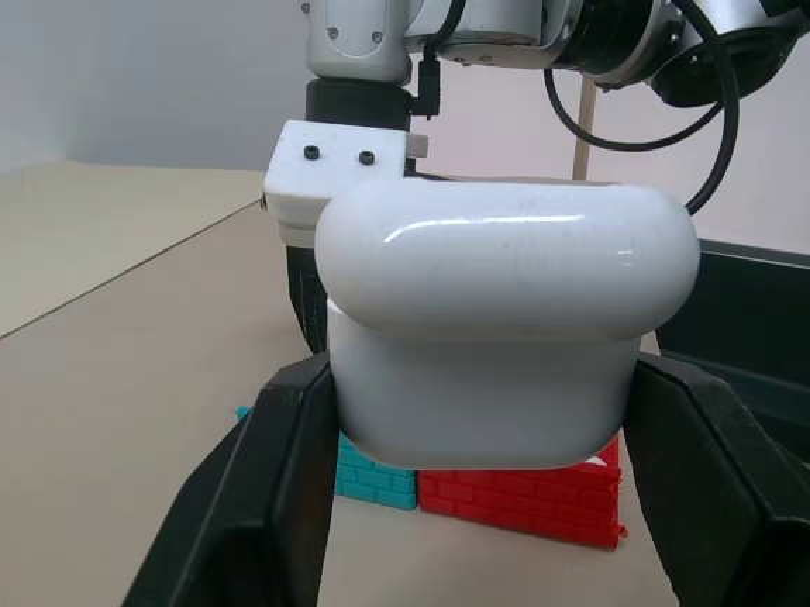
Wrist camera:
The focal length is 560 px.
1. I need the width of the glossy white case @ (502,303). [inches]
1.9 inches.
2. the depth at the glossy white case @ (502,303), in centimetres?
7.0 centimetres.
